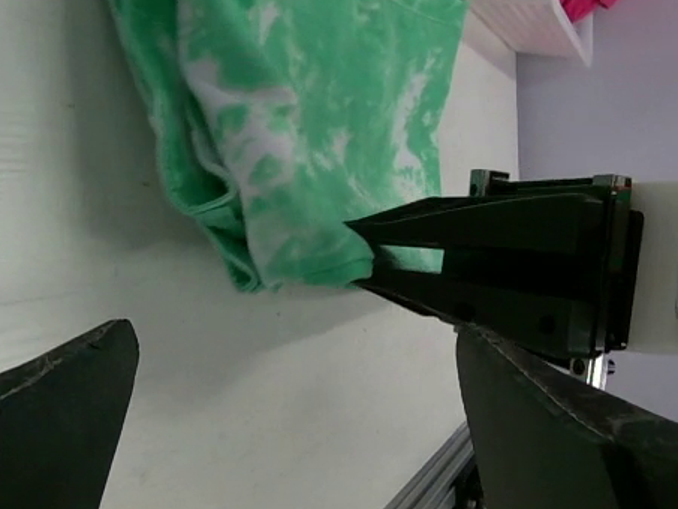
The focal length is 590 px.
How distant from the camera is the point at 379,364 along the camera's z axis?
0.48 metres

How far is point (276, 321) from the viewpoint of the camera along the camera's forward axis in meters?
0.35

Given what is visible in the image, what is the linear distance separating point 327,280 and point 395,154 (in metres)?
0.19

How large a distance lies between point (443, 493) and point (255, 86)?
0.51 metres

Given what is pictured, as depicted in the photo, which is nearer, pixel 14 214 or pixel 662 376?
pixel 14 214

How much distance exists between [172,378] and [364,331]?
7.98 inches

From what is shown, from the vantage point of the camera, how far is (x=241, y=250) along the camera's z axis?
249 mm

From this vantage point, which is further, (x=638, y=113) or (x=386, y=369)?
(x=638, y=113)

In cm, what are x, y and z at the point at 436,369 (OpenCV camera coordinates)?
(9.9, 11.5, 59.7)

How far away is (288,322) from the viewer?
1.197ft

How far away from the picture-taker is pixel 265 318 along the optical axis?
0.34m

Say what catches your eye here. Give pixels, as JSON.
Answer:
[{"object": "trousers", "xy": [297, 101]}]

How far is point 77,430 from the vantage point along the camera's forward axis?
11.3cm

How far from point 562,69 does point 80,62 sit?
857 millimetres

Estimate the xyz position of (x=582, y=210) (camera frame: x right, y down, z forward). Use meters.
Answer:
(0.084, -0.015, 0.205)

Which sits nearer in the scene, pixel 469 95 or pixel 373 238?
pixel 373 238

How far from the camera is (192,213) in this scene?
9.16 inches

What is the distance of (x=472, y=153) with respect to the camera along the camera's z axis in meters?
0.70
